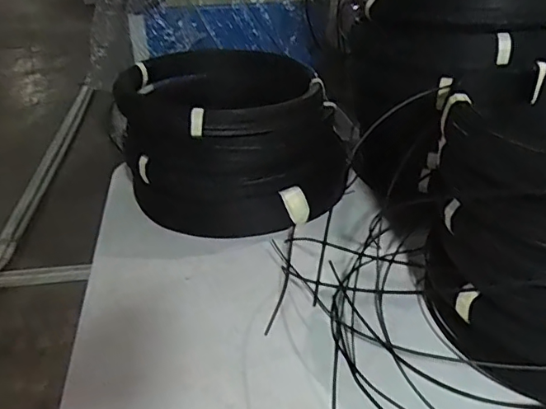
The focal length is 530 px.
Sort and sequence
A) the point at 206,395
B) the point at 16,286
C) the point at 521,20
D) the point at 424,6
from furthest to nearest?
1. the point at 16,286
2. the point at 424,6
3. the point at 521,20
4. the point at 206,395

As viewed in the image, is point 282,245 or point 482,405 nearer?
point 482,405

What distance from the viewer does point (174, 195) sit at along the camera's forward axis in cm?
68.5

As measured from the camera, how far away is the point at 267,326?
56.6 cm

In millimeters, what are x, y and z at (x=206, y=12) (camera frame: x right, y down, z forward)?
(-175, -506, 1398)

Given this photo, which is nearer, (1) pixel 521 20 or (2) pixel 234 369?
(2) pixel 234 369

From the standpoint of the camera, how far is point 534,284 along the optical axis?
43.8 cm

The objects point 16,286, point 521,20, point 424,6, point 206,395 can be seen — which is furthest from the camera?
point 16,286

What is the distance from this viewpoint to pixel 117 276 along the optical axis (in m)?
0.630

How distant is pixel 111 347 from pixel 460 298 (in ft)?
1.156

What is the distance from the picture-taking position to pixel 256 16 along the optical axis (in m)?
1.447

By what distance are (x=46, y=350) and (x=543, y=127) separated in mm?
1429

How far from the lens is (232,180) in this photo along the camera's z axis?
0.649 m

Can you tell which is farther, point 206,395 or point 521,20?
point 521,20

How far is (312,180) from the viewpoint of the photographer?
707 mm

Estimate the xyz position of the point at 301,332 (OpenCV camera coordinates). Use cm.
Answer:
(3.1, 13.8, 56.8)

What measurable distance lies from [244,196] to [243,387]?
25.4 centimetres

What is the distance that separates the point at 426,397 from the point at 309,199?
31.1 centimetres

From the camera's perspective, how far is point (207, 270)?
649mm

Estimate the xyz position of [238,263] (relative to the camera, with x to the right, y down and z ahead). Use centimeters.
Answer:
(-4.3, 7.4, 66.1)

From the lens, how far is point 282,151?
64.4cm

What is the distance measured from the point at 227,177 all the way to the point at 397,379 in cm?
30.1
